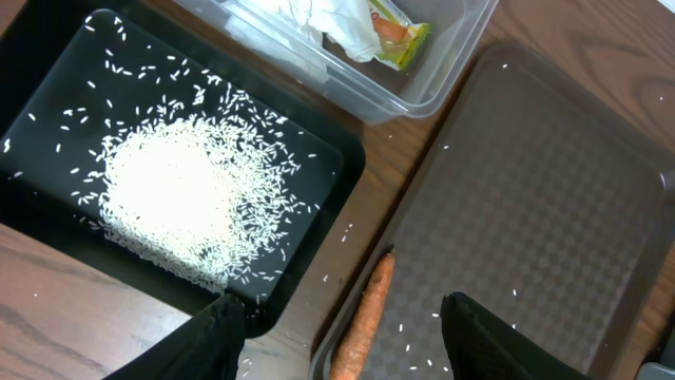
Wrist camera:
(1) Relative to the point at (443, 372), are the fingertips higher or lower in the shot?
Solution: higher
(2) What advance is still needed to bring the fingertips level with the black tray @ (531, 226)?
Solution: about 24 centimeters
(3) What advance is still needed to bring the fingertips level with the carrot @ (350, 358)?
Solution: about 13 centimeters
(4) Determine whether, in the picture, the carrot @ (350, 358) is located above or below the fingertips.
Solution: below
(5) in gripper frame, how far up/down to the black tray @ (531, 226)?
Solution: down: 12 centimeters
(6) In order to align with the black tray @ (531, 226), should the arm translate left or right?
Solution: right
